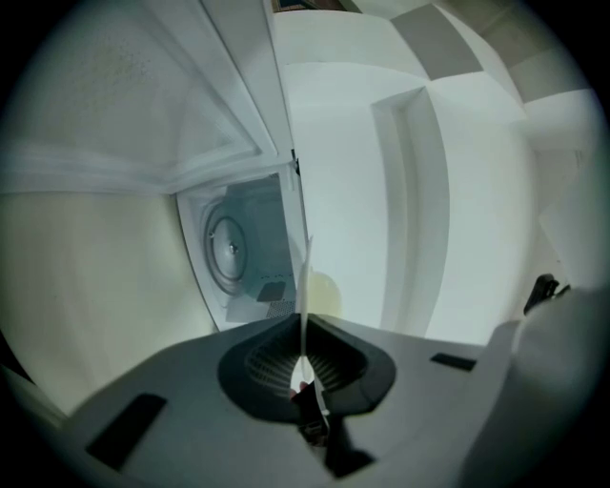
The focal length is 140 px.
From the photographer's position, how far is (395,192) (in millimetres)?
479

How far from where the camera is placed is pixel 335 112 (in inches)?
16.33

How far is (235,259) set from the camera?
0.379m

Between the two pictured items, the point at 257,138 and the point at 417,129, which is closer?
the point at 257,138

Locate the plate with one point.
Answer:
[304,276]

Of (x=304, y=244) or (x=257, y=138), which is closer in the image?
(x=257, y=138)

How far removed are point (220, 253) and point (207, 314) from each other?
0.516 feet

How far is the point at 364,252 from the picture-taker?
53.3 centimetres

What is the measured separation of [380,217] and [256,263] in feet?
1.592

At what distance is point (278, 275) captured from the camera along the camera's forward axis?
1.640 ft

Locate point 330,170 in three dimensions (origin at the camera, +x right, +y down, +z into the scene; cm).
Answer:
(8.9, -25.7, 46.6)

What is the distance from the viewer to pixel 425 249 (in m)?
0.476

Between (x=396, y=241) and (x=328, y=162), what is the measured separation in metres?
0.402

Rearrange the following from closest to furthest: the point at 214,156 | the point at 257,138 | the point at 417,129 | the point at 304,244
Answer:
1. the point at 257,138
2. the point at 214,156
3. the point at 304,244
4. the point at 417,129

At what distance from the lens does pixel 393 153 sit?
44.6 cm

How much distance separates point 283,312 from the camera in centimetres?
29.4

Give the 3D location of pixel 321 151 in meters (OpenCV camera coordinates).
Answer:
(0.059, -0.324, 0.450)

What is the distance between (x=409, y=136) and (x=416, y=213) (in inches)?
12.48
